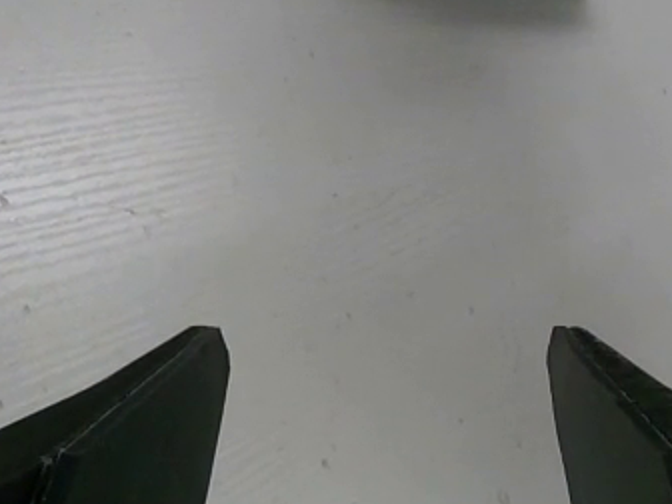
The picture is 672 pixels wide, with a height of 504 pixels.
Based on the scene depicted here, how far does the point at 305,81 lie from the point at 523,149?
0.443ft

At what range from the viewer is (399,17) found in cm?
37.7

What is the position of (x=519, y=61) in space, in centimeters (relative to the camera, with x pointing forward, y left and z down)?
(42.5, -10.1, -10.6)

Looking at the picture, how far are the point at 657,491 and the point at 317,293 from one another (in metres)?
0.228

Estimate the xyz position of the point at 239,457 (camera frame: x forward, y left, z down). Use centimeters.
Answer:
(26.8, 3.2, 6.9)

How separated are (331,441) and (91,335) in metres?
0.094

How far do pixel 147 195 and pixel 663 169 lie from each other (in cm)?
34.7

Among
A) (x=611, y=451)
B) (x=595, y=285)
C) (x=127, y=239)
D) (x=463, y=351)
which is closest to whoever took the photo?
(x=611, y=451)

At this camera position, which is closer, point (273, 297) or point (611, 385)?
point (611, 385)

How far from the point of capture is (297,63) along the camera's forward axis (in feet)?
1.089

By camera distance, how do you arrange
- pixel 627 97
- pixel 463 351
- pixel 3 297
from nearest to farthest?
1. pixel 3 297
2. pixel 463 351
3. pixel 627 97

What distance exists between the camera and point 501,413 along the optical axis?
1.122ft

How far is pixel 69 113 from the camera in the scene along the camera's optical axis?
268 millimetres

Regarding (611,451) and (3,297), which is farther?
(3,297)

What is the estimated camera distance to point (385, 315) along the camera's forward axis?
0.320 m

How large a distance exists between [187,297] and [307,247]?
0.055 meters

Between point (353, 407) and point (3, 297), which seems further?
point (353, 407)

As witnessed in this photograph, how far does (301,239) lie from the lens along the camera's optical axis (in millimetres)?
307

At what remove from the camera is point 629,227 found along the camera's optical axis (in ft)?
1.452

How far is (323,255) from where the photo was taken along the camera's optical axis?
0.311 m

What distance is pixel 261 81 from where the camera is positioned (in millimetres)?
318

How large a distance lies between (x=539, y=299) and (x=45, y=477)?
32.3 cm

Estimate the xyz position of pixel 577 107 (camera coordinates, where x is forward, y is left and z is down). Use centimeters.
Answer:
(44.7, -14.1, -8.5)
